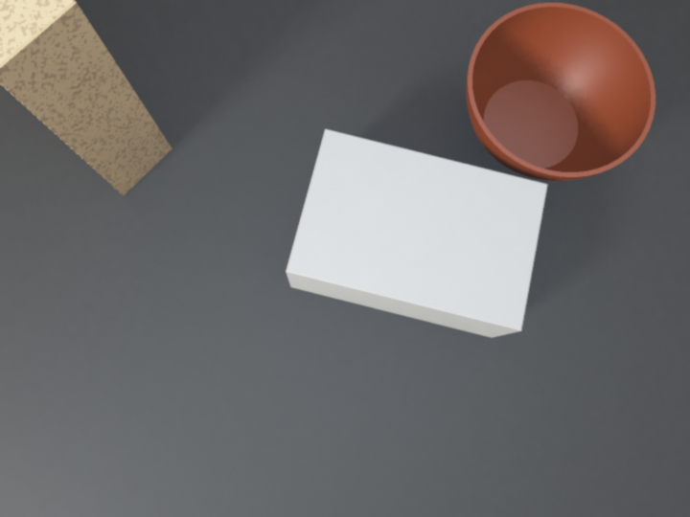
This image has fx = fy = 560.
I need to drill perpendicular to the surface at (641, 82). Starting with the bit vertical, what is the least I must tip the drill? 80 degrees.
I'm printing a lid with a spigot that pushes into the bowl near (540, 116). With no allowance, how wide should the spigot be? 10.7 cm.
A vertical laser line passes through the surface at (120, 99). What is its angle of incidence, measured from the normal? 90 degrees.
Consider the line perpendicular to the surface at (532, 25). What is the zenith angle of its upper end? 73 degrees.
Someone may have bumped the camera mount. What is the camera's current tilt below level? 78 degrees.
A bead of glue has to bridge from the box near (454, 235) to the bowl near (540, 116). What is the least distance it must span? 0.5 cm.
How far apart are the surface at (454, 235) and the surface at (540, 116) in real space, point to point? 13.0 cm.
